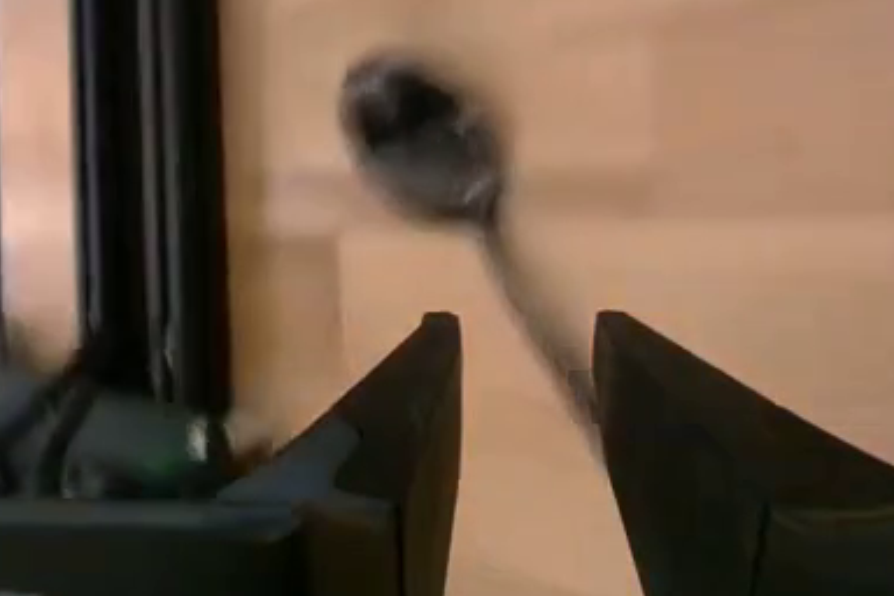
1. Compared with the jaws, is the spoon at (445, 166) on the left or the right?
left
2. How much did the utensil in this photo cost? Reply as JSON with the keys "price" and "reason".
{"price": null, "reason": "The photo doesn't show what it cost, so I can't tell."}
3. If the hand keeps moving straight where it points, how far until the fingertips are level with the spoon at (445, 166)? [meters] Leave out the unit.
0.127
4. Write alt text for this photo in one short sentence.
A blurry spoon lies on a pale wooden surface beyond the two dark jaws of a gripper.
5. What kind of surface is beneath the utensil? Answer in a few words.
A light wooden surface
